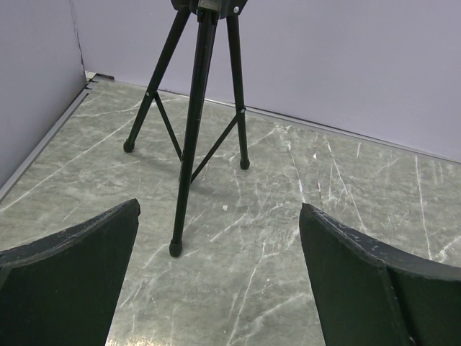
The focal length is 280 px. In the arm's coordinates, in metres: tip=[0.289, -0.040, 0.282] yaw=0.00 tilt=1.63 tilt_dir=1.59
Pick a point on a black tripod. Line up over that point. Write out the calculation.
Black tripod: at (207, 29)
Going straight down, the gripper lands at: (174, 334)
Offset right in the image ≈ -0.023 m (as if seen from straight overhead; perspective puts the point's pixel right of the landing spot)
Offset up in the image ≈ 0.192 m
Image right, in the arm's axes = (cos(yaw), sin(yaw)) = (cos(0.00), sin(0.00)) = (1.000, 0.000)
Image up, in the arm's axes = (-sin(yaw), cos(yaw)) = (0.000, 1.000)
Move = offset right * image right + offset up * image up = -0.023 * (1.000, 0.000) + 0.192 * (0.000, 1.000) = (-0.023, 0.192) m
Target = tip + move = (0.289, -0.040) + (-0.023, 0.192) = (0.266, 0.152) m
Distance to move = sqrt((-0.023)^2 + 0.192^2) = 0.193 m
Lined up already (within 0.02 m)? 0.193 >= 0.02, so no
